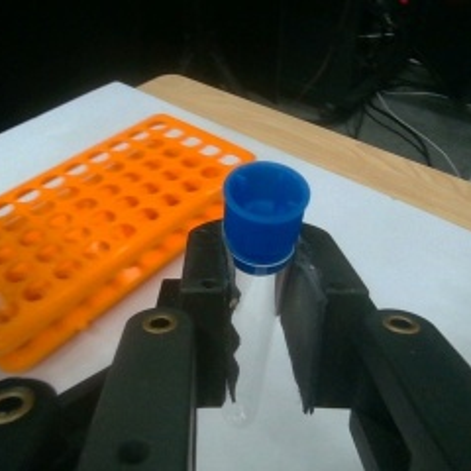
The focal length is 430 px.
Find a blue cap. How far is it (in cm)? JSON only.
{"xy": [263, 189], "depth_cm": 7.4}
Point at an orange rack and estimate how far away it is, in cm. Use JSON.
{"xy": [77, 234], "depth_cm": 30.1}
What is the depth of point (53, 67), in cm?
119.2
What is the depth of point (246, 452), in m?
0.233
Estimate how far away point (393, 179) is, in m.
0.434
